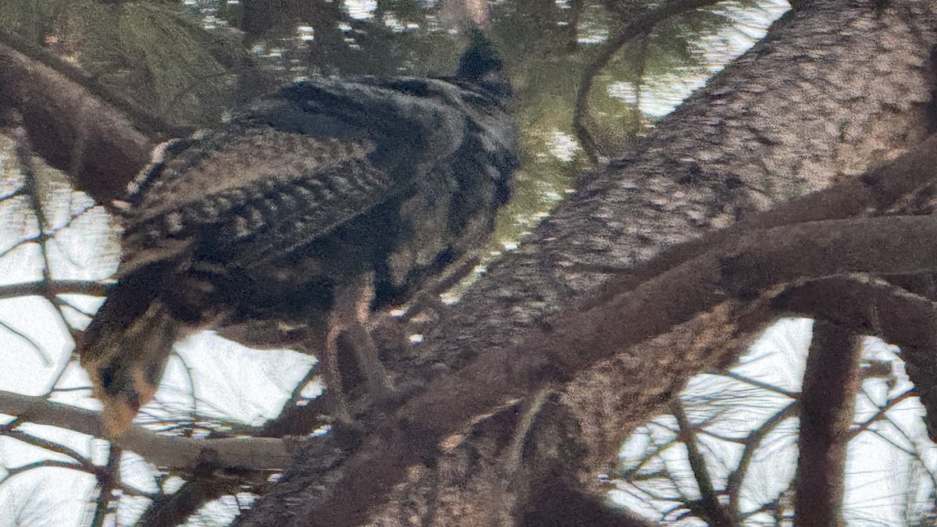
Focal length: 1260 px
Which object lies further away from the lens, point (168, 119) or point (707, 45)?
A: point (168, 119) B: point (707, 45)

B: point (707, 45)

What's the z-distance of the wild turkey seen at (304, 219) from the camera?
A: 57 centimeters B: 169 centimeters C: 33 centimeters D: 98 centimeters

B: 169 centimeters

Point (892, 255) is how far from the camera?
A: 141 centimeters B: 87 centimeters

A: 141 centimeters

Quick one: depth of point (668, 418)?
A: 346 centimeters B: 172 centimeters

B: 172 centimeters

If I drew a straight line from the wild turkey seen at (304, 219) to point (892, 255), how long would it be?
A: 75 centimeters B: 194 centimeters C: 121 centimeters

A: 75 centimeters

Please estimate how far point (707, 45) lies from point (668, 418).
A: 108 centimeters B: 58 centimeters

B: 58 centimeters

